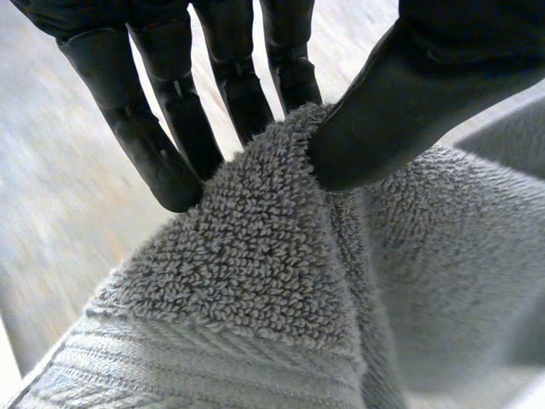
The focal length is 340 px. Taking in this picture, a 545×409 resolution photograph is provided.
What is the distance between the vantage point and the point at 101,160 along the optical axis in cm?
71.1

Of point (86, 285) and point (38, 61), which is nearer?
point (86, 285)

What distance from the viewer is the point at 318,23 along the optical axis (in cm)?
85.7

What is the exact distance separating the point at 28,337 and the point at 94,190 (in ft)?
0.955

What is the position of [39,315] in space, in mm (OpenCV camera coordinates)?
(-421, 196, 597)

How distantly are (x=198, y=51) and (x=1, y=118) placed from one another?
0.467 metres

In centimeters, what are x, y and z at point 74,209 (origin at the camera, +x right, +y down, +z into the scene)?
(-40.2, 0.4, 67.1)

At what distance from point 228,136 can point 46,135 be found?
399 mm

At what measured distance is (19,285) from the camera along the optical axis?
615mm

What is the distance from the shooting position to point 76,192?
0.683 meters

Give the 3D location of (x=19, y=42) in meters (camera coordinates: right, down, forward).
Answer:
(-0.619, -0.402, 0.808)

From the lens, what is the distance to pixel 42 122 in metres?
0.738

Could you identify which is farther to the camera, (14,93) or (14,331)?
(14,93)

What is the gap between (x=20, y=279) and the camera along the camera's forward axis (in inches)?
24.36

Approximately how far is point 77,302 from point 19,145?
0.378 metres

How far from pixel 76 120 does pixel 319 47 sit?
0.604m

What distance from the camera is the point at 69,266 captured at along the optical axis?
0.630 meters

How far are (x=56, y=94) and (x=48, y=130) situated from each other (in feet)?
0.323

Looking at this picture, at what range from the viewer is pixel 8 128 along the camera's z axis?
0.729 m

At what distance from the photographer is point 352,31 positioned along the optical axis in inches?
33.61
